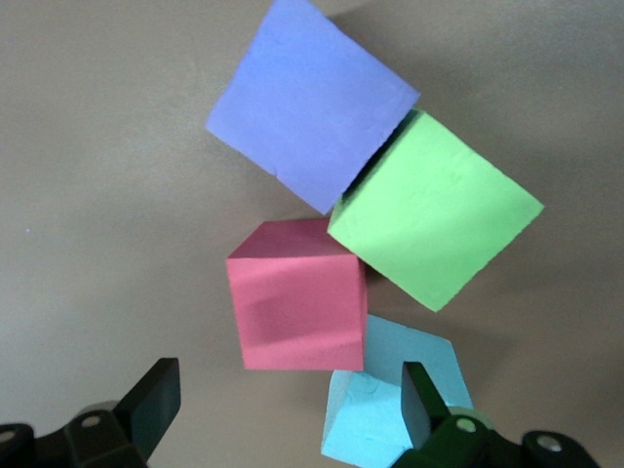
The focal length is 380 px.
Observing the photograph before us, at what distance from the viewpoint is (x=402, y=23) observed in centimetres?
18.0

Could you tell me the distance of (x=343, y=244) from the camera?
0.159 m

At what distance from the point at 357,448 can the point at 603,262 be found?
0.542ft

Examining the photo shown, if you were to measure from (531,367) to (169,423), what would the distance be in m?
0.209

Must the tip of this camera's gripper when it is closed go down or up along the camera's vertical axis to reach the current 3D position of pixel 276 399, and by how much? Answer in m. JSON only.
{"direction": "down", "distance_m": 0.053}

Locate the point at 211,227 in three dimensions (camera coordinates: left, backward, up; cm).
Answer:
(6.4, -23.2, 0.6)

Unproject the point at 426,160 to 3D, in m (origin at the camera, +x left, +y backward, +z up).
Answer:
(-0.042, -0.143, 0.029)

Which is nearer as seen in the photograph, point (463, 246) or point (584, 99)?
point (463, 246)

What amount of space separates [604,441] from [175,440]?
11.98 inches

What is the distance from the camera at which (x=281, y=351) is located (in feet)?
0.595

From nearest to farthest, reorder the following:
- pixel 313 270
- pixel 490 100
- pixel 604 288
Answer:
1. pixel 313 270
2. pixel 490 100
3. pixel 604 288

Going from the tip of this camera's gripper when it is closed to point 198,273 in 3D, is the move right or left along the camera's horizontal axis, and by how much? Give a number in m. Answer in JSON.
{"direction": "left", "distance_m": 0.065}

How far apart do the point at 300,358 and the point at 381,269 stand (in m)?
0.060

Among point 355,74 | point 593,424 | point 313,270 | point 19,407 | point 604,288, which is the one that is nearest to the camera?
point 355,74

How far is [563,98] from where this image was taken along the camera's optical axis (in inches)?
7.09

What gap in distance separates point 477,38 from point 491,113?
36 mm

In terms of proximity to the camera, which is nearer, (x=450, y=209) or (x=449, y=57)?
(x=450, y=209)

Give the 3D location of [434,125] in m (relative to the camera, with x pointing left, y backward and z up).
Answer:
(-0.044, -0.138, 0.042)

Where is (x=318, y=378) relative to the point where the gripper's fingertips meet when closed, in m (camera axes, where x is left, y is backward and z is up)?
(-0.013, -0.094, -0.034)

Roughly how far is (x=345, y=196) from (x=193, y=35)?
0.391ft

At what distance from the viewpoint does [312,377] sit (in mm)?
259

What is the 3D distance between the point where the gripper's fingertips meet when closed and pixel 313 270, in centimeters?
4.9

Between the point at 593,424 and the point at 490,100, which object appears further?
the point at 593,424

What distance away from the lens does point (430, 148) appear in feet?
0.462

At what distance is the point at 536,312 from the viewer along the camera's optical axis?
0.218 meters

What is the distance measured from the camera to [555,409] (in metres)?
0.238

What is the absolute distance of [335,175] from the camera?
15.0cm
